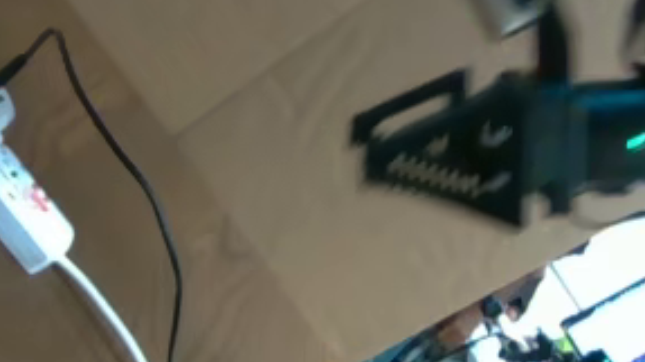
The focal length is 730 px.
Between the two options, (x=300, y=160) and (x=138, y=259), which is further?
(x=300, y=160)

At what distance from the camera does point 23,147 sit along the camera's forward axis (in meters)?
0.638

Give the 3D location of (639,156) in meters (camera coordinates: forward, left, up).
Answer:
(0.393, -0.162, 0.012)

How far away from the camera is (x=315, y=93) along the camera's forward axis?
93.3 cm

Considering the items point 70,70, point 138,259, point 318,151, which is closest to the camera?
point 138,259

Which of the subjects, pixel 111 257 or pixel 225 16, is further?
pixel 225 16

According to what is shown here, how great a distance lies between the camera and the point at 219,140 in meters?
0.963

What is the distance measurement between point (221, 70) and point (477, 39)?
0.317 metres

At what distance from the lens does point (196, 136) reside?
3.164 ft

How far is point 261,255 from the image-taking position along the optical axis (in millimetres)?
1008

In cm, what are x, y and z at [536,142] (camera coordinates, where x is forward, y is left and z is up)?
(34.6, -9.7, 1.7)

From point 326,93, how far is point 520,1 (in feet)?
1.848

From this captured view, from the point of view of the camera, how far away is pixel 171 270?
0.758 meters

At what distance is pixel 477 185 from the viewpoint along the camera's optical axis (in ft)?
1.168

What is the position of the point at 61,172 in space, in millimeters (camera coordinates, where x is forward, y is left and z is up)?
(670, 247, 8)

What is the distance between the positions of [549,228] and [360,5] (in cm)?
36.8

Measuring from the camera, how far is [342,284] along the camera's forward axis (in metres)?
1.009

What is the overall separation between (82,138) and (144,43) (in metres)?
0.231

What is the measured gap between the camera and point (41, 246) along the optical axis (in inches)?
21.05

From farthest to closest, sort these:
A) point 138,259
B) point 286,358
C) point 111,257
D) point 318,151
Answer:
point 318,151, point 286,358, point 138,259, point 111,257

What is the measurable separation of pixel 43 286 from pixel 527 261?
0.643 metres

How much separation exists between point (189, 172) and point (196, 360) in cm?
33.0
